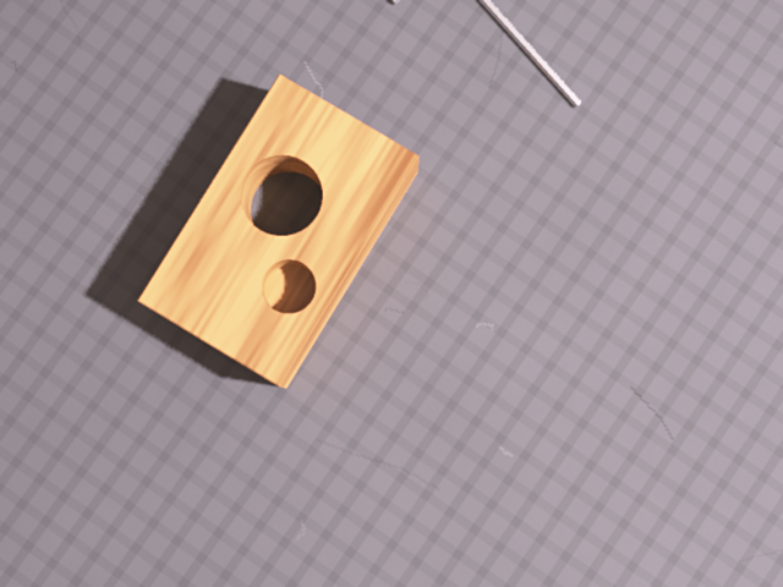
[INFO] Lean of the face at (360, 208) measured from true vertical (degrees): 90
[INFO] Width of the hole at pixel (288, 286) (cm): 2
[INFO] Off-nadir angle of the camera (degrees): 6
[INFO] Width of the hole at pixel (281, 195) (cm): 3
